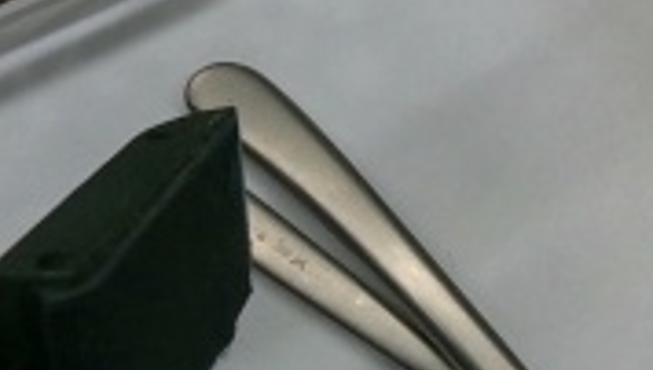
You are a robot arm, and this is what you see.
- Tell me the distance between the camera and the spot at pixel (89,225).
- 3.0 inches
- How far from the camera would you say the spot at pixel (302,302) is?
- 7.3 inches
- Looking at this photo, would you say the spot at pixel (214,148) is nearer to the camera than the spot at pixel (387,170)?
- yes
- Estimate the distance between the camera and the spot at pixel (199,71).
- 7.9 inches
